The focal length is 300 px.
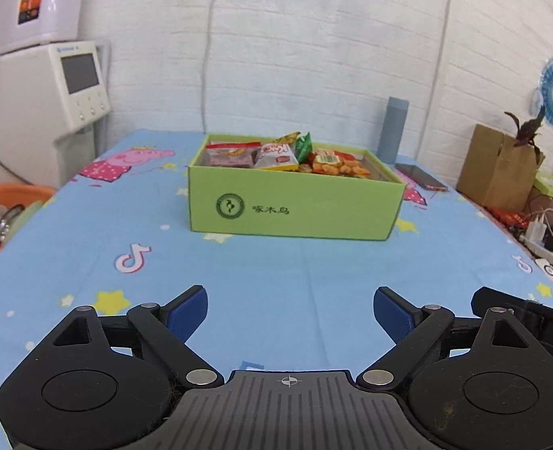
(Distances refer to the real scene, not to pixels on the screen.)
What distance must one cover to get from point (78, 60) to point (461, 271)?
35.85 inches

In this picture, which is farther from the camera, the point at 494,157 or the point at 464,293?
the point at 494,157

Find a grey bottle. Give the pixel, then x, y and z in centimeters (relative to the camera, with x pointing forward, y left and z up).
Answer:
(396, 130), at (74.5, -32.5, 25.8)

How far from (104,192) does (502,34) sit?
125.0cm

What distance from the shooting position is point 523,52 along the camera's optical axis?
2.221ft

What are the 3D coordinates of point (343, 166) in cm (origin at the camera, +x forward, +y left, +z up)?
(42.0, -9.6, 8.4)

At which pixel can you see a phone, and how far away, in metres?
(422, 176), 0.695 metres

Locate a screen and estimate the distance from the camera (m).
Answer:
(80, 73), 0.556 m

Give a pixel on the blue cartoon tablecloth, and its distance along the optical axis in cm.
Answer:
(299,273), 34.1 cm

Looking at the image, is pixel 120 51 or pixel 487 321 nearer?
pixel 487 321

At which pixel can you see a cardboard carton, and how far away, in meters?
(496, 168), 0.757 meters

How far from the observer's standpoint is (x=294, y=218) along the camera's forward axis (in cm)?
38.7

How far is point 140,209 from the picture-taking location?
41.8cm

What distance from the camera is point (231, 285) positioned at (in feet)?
1.020

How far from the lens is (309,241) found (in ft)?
1.307

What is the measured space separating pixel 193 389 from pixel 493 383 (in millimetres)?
68

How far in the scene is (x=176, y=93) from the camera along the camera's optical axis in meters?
0.744

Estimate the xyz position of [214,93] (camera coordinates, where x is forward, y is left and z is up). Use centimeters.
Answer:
(75.4, 17.4, 35.9)

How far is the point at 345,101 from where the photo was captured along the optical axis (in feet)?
2.593

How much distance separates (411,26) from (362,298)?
806 millimetres

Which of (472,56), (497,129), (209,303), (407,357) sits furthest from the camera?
(497,129)

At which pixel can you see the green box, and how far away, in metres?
(295, 205), 0.377 metres

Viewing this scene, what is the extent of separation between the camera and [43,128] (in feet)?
1.687
